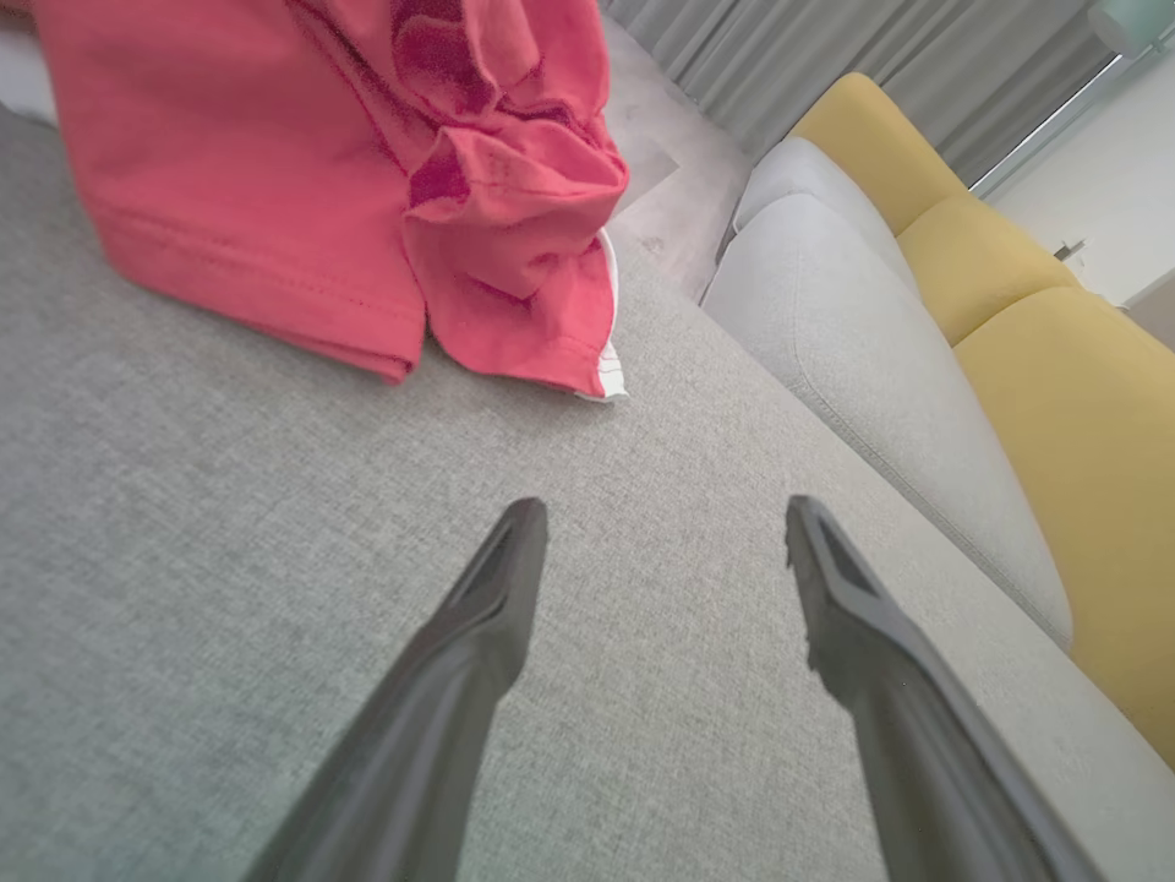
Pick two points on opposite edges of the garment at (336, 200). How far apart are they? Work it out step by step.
Actual size ≈ 13.8 cm
Endpoints: (81, 200), (618, 200)
Apparent size = 618 - 81 = 537 px
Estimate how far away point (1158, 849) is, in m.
0.369
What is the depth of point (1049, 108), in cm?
298.1
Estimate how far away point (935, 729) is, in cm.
6.4
